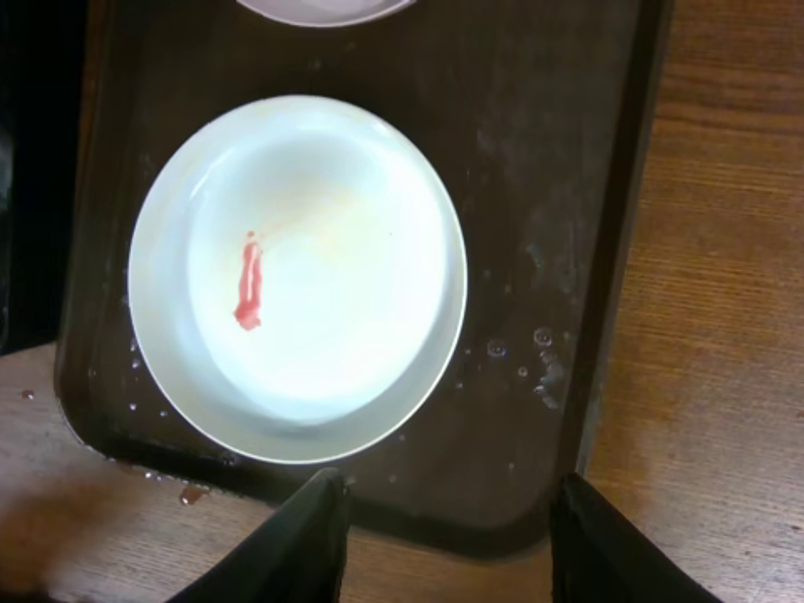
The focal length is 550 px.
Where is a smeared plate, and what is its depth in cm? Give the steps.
Position in the image: (334, 285)
Edge pixels: (297, 96), (297, 463)
Apparent size = 463 - 96 = 367 px
Physical size ≈ 19.2 cm
Depth = focal length × physical size / apparent size = 550 × 19.2 / 367 = 28.8 cm
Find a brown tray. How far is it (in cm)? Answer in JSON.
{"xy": [585, 252], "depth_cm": 26.9}
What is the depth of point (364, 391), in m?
0.289
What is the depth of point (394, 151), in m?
0.286
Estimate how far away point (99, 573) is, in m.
0.324
